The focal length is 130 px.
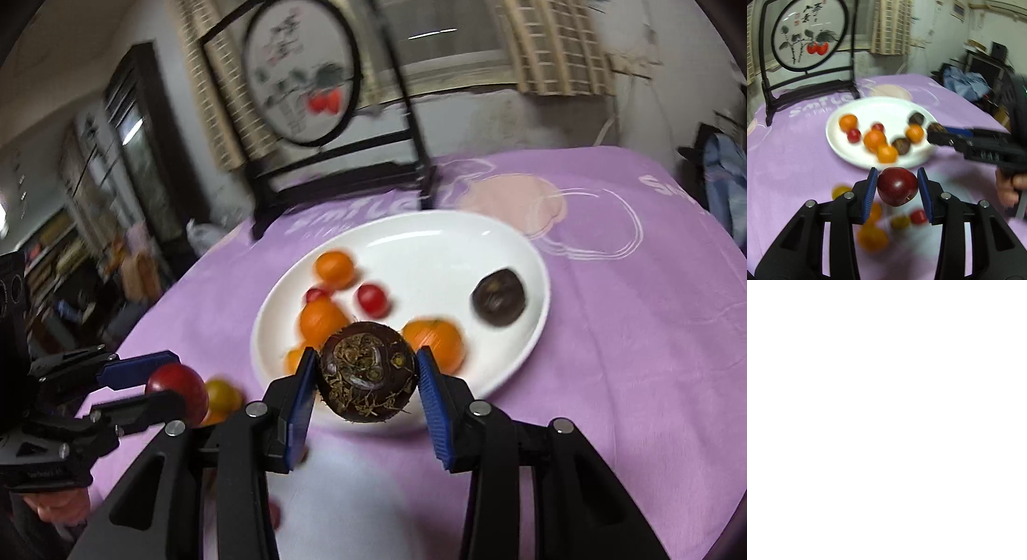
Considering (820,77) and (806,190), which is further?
(820,77)

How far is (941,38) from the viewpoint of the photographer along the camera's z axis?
103.1 centimetres

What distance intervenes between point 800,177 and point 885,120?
244mm

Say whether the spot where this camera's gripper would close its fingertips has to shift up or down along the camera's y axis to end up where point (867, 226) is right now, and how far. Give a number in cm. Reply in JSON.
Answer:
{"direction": "down", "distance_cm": 7.7}

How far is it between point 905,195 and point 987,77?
5.105 feet

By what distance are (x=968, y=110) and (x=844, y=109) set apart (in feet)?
1.43

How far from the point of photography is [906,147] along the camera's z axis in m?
0.24

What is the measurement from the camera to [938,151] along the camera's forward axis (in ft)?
0.90

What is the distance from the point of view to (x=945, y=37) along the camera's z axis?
1.03 meters

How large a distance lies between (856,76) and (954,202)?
1.15 m

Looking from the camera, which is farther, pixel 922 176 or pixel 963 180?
pixel 963 180

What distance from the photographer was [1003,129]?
352mm

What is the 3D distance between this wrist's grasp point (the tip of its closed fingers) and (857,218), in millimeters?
73

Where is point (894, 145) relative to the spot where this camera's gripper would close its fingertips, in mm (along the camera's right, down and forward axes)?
(4, -22, 114)

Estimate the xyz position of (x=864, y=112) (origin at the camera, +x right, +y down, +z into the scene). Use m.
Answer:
(-0.061, -0.076, 0.354)

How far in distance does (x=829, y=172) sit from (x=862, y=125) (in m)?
0.14

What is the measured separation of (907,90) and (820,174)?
0.43 meters

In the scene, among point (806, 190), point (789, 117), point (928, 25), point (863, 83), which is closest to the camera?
point (806, 190)

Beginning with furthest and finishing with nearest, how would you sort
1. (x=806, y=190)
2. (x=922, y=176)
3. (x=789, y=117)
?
(x=789, y=117) → (x=806, y=190) → (x=922, y=176)

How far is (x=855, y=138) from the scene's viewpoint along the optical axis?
255mm

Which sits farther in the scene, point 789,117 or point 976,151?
point 789,117

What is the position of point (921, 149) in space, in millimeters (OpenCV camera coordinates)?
(71, 20, 264)

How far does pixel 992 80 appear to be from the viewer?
3.128ft

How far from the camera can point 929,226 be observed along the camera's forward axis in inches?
6.17

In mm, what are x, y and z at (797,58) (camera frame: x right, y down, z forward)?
(-307, -266, 302)

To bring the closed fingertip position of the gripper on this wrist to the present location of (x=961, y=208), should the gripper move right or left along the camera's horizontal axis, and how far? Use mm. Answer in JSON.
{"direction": "right", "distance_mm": 32}

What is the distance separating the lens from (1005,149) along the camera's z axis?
8.7 cm
